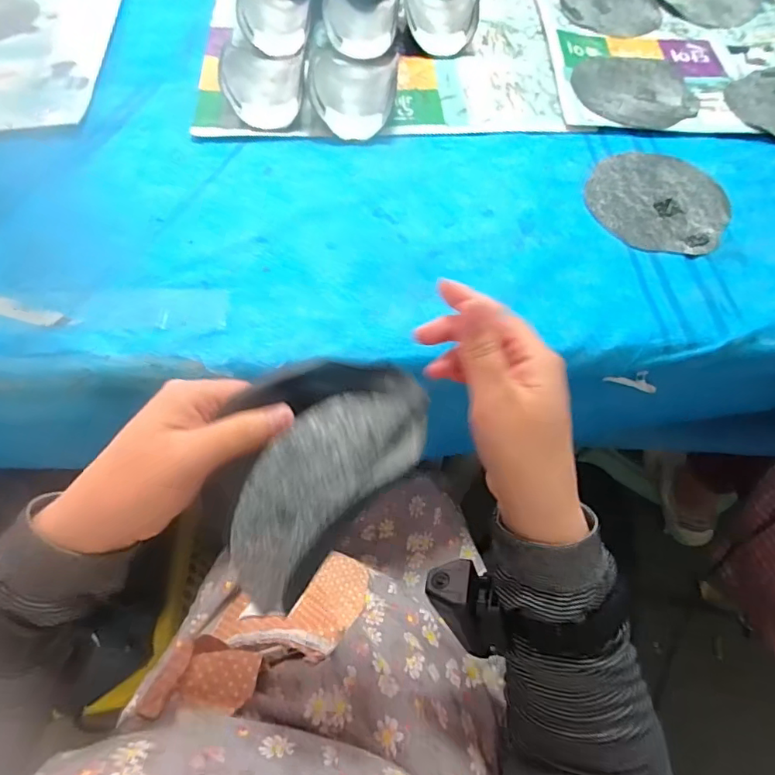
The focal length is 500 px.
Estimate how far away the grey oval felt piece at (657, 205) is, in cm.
53.9
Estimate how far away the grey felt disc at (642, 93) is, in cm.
62.1
